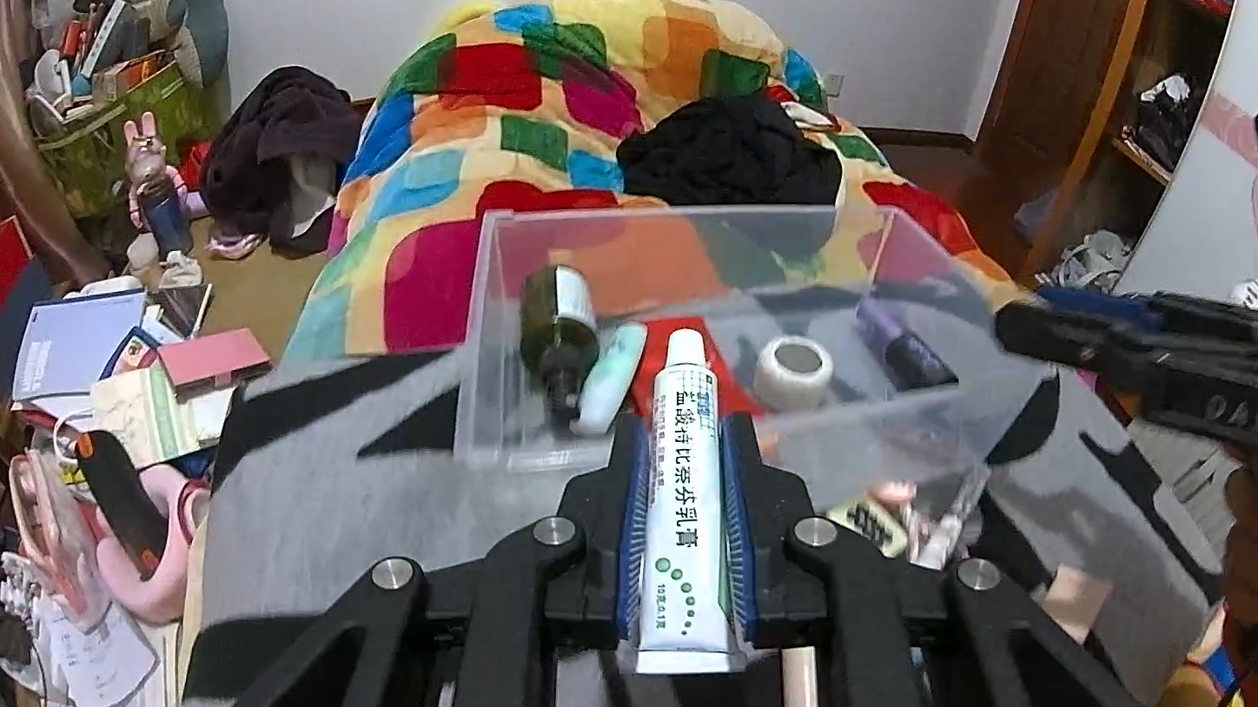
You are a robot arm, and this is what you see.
Is the dark bottle @ (559, 347) too wide for fingers limited to a 3 inches opening?
no
Which side of the image would the dark bottle @ (559, 347) move toward on its way to the purple tube @ (897, 347), the left or the right?
right
